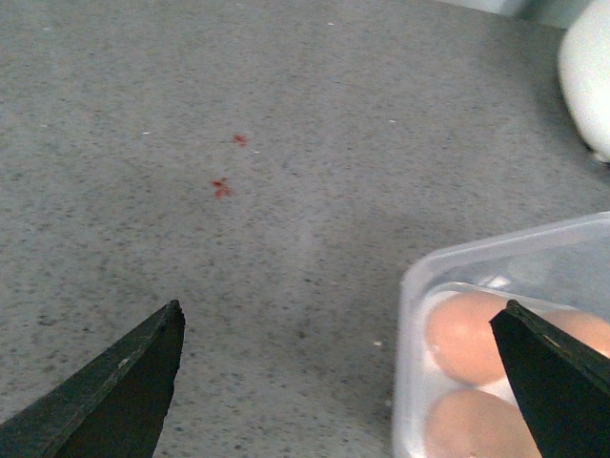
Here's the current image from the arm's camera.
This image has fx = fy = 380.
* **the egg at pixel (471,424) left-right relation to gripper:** right
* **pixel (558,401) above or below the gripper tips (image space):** below
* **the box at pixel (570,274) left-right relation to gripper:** right
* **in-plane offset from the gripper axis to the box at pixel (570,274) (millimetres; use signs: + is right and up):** [169, -79]
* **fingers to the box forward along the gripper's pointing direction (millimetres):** 127
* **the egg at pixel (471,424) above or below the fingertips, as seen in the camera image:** below
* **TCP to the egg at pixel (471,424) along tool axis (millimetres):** 8
